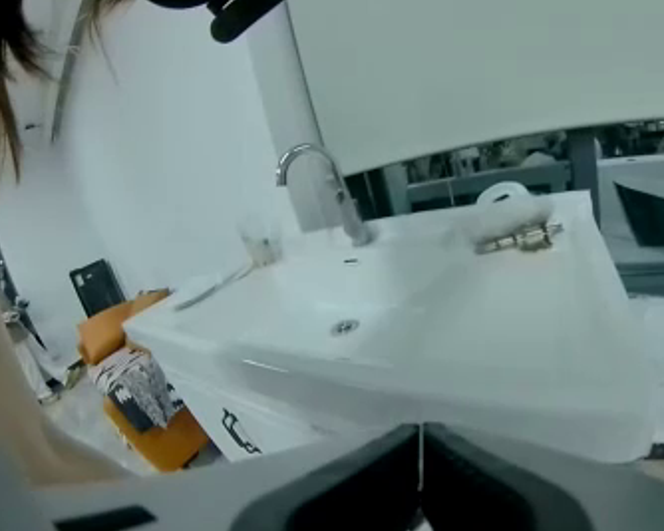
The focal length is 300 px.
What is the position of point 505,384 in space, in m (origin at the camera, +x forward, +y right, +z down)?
(0.167, 0.111, 0.081)

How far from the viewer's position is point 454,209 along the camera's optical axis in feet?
2.007

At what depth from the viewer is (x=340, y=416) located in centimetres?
26.5

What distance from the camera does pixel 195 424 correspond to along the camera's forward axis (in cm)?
110.9

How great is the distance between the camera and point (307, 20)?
82.8cm

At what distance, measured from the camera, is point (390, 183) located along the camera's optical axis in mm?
1300

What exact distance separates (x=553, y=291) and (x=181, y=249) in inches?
65.38

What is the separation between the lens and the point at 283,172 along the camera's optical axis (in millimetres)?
646

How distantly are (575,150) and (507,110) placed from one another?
0.202 meters

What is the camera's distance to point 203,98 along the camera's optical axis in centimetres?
100.5

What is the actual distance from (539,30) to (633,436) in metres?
0.781

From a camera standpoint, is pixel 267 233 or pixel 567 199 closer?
pixel 567 199

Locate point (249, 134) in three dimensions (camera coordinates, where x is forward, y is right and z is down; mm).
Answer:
(920, -268, -400)

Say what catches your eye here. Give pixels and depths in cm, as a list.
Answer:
- chrome tap (356, 231): 68.6 cm
- white washbasin (382, 337): 53.6 cm

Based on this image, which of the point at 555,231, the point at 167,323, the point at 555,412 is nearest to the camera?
the point at 555,412

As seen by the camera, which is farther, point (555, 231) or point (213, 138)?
point (213, 138)

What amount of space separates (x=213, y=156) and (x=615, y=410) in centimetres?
123.3

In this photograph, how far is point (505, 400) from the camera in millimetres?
154
